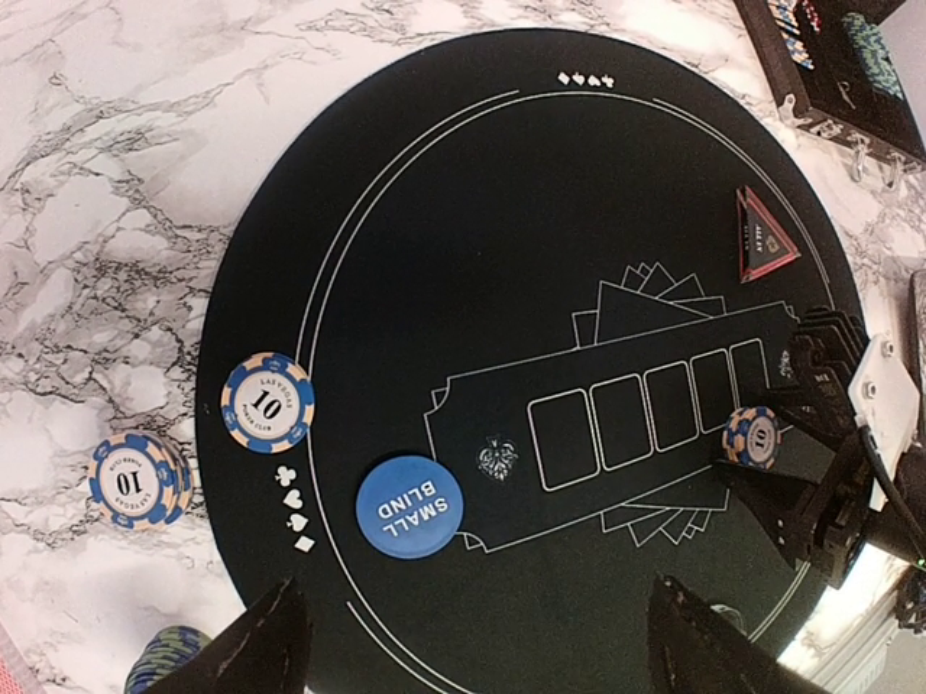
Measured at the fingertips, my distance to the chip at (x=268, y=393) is 5.3 inches.
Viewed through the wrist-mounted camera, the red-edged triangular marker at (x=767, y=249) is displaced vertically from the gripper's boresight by 1.3 inches up.
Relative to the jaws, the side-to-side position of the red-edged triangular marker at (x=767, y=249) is 7.9 inches right.
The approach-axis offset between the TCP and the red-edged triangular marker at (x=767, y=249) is 9.1 inches.
